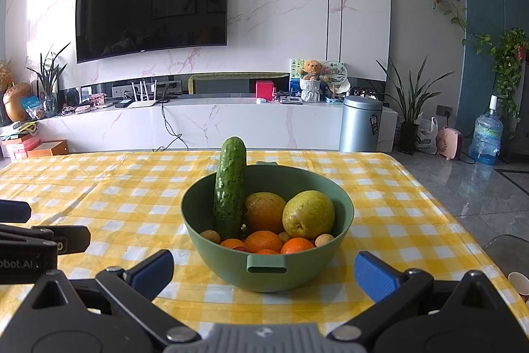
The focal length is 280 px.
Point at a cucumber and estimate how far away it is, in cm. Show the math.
Position in the image: (230, 191)
Endpoints: (214, 187), (244, 189)
Apparent size = √((244 - 214)² + (189 - 187)²) = 30 px
True size ≈ 3.8 cm
Distance = focal length · true size / apparent size = 280 · 3.8 / 30 = 35.5 cm
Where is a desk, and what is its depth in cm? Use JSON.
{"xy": [118, 203], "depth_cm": 45.0}
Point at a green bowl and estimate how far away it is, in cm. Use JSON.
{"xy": [267, 272], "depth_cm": 22.3}
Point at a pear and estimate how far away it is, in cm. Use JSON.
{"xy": [308, 214], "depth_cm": 31.0}
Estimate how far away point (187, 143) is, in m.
1.840
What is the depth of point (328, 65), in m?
1.833
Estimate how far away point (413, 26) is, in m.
1.703
